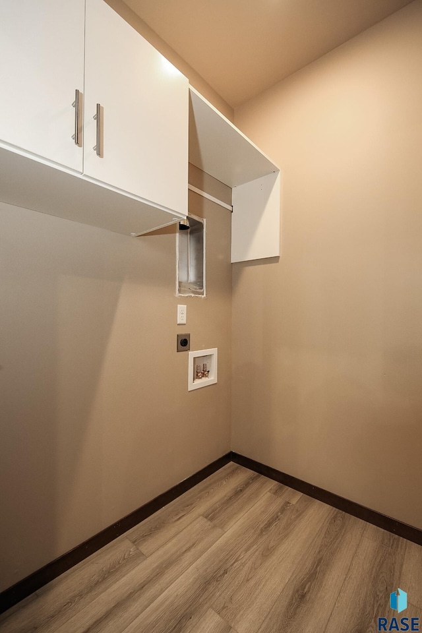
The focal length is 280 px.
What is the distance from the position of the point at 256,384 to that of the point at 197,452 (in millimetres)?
664

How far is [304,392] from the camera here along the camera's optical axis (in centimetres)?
196

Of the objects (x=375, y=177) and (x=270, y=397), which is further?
(x=270, y=397)

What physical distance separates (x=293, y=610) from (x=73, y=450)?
3.90 feet

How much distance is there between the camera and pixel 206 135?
1691 millimetres

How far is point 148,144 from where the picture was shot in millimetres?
1160

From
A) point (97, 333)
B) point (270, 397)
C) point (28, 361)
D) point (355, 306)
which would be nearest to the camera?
point (28, 361)

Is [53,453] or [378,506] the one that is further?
[378,506]

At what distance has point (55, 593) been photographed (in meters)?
1.24

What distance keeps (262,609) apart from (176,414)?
1019mm

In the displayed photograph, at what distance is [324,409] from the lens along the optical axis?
1.87m

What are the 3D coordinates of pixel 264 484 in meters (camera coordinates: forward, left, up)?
(2.07, -0.39, -1.23)

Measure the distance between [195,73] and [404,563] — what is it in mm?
3189

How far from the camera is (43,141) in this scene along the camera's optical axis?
0.86 metres

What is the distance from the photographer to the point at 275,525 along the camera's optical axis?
1670mm

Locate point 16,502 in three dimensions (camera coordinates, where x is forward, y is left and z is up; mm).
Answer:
(1199, 826, -789)

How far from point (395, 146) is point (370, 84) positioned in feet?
1.41

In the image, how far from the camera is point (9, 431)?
118 cm

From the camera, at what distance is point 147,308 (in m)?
1.70

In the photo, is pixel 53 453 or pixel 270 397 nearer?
pixel 53 453

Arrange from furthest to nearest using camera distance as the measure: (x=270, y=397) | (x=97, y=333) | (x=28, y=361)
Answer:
(x=270, y=397) > (x=97, y=333) > (x=28, y=361)

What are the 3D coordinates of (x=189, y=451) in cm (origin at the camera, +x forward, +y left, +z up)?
(200, 15, -95)

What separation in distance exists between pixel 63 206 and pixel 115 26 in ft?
2.28
